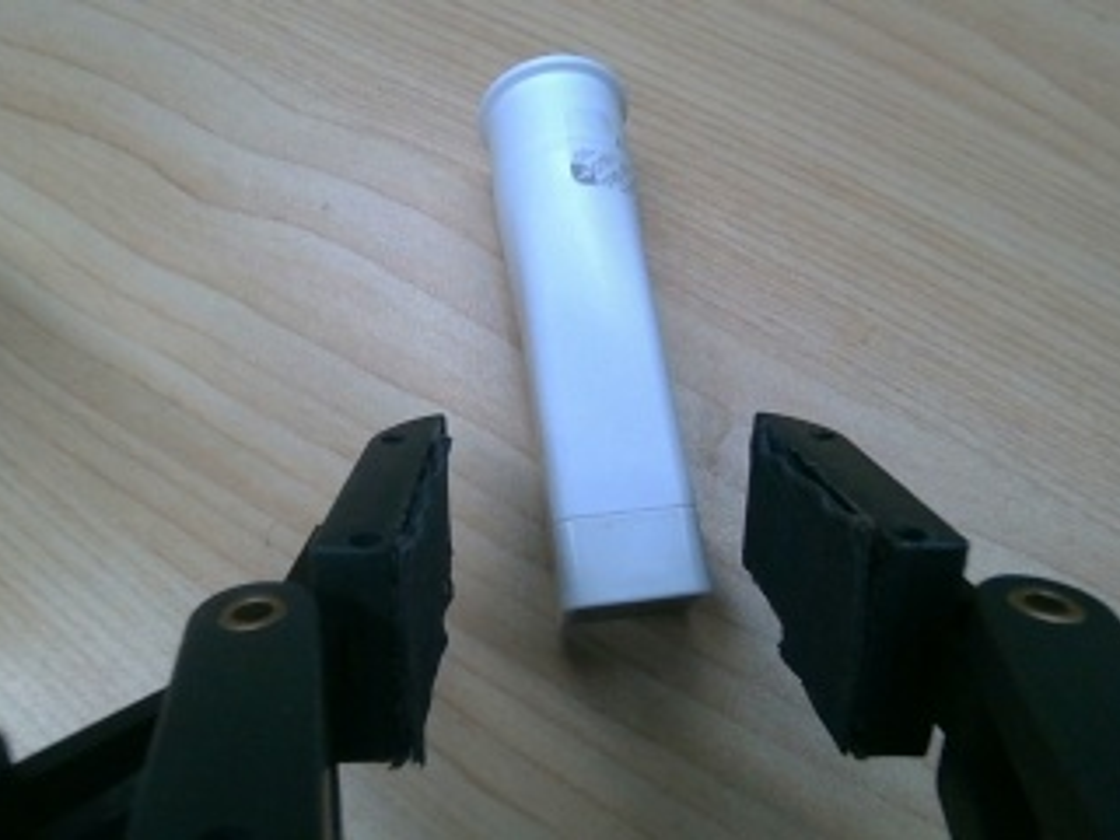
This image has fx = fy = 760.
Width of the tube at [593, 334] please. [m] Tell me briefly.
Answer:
The tube at [593, 334] is roughly 0.019 m across.
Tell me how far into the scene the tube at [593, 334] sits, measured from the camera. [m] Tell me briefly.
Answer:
Looking through the camera, the tube at [593, 334] is about 0.110 m away.
